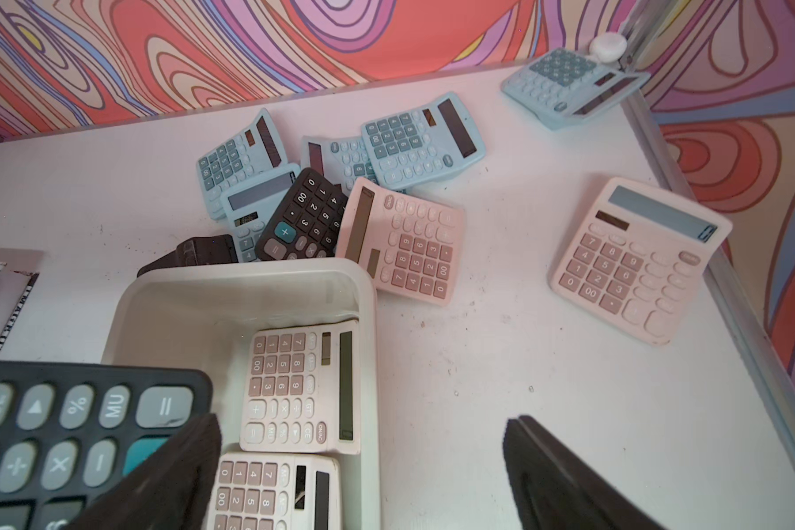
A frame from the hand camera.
In this picture, the black calculator at (59, 425) is left of the gripper or right? Reply in plain English.
Answer: Going by the photo, left.
What's the planar correction from the current tool axis to the blue calculator at (424, 142), in millimetres? Reply in plain English.
Answer: Go 76 millimeters right and 45 millimeters up.
How far forward along the gripper's axis does the blue calculator at (424, 142) sit relative to the gripper's fingertips, in millimetres? Reply in plain English.
Answer: About 381 millimeters along the axis.
Along the gripper's pointing direction, would the black calculator at (59, 425) lie beyond a 72 millimeters advance?
Answer: no
